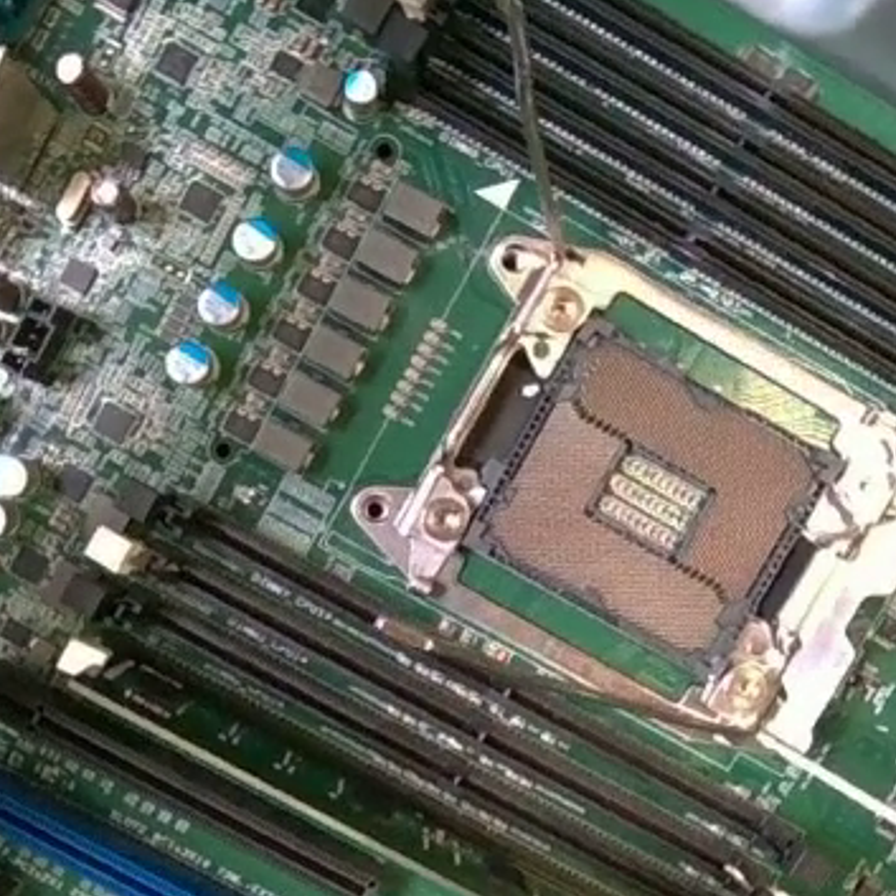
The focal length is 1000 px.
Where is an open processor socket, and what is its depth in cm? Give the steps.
Pixel: (666, 501)
Endpoints: (469, 397), (854, 614)
Size in the image = √((854 - 469)² + (614 - 397)²) = 442 px
True size ≈ 8.6 cm
Depth = focal length × true size / size in the image = 1000 × 8.6 / 442 = 19.5 cm
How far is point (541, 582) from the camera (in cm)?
20.1
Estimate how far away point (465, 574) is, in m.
0.202
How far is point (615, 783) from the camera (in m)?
0.206
